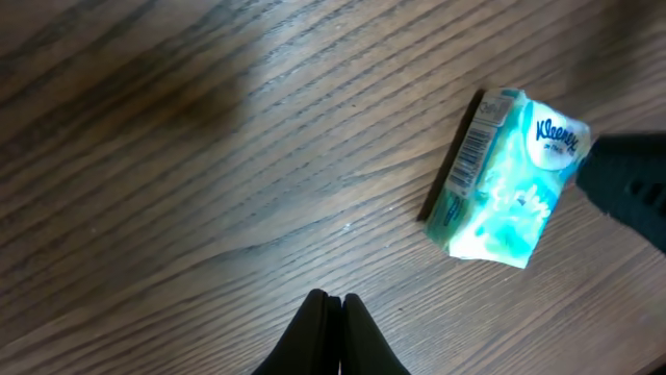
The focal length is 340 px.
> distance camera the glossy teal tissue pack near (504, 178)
14.7cm
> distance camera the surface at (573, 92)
17.2cm
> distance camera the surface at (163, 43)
11.0cm
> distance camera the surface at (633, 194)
12.2cm
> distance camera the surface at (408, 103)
14.5cm
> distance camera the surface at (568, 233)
21.7cm
